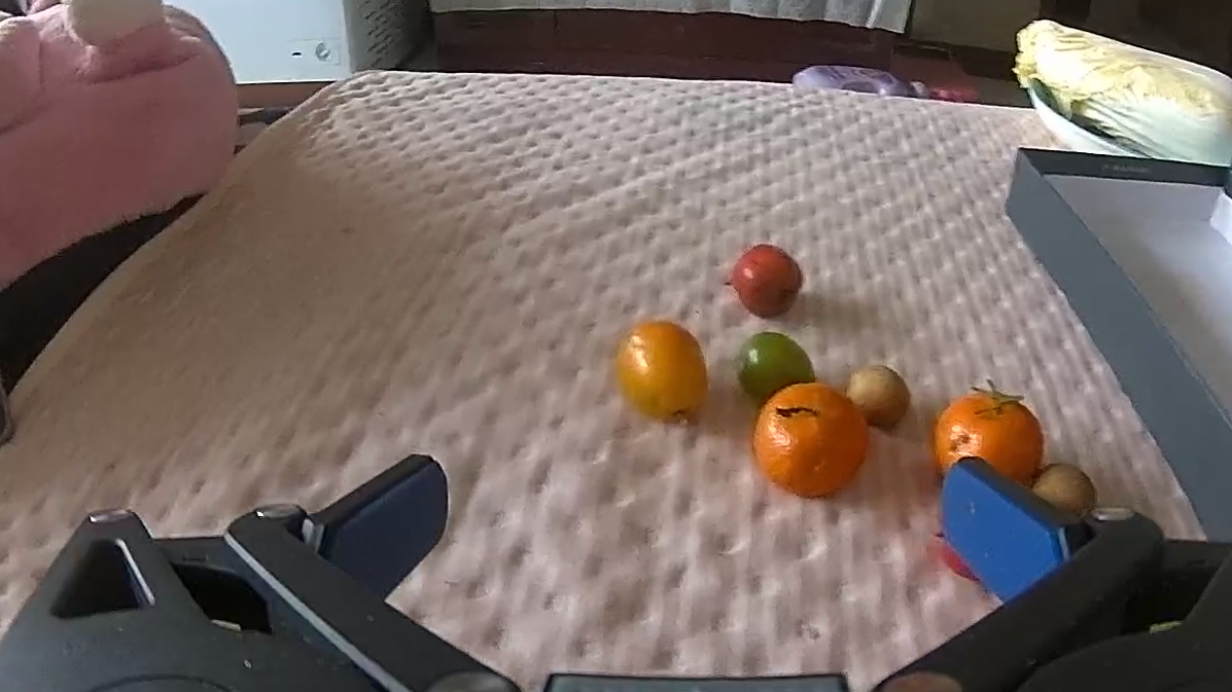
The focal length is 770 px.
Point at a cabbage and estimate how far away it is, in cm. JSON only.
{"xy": [1165, 106], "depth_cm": 48.6}
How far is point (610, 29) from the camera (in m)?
1.811
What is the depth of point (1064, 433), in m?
0.288
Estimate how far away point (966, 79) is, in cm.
198.6
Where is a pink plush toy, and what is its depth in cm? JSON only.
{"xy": [91, 111], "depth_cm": 30.4}
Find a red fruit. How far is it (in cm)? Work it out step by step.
Pixel: (765, 278)
Edges: (741, 255), (790, 305)
Apparent span = √((790 - 741)² + (305 - 255)²) = 70 px
Actual span ≈ 3.1 cm
Distance from the camera = focal length · actual span / apparent span = 770 · 3.1 / 70 = 34.1 cm
